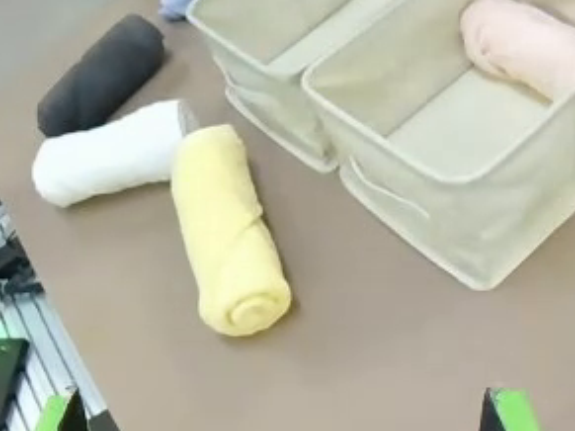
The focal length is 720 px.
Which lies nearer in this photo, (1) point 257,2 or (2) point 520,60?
(2) point 520,60

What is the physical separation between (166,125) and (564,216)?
433 millimetres

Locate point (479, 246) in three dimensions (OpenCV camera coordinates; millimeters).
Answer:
(157, 25, 573)

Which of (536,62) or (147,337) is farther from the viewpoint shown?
(147,337)

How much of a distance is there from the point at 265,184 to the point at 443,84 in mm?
225

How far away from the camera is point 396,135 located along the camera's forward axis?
0.759 m

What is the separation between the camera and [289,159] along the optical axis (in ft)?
2.623

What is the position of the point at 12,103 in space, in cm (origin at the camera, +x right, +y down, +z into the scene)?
(-43.8, -17.8, 108.0)

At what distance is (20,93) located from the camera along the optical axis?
108.6cm

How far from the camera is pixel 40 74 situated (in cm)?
110.3

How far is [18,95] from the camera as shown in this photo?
1084 mm

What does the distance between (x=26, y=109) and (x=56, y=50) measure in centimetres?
14.1

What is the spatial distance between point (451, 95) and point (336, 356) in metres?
0.317

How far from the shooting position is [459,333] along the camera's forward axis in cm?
60.7

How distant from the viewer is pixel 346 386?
2.019ft

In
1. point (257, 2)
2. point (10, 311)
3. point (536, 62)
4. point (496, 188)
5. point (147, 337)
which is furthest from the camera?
point (10, 311)

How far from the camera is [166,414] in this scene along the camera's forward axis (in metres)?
0.658

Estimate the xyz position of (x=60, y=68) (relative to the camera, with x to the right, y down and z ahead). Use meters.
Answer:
(-0.360, -0.234, 1.087)

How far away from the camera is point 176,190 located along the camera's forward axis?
0.735 m

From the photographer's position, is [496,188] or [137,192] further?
[137,192]

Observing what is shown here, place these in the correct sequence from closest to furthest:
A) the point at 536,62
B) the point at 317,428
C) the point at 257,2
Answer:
the point at 317,428 < the point at 536,62 < the point at 257,2

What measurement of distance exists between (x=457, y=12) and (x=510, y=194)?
262mm

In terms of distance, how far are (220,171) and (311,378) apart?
229 mm
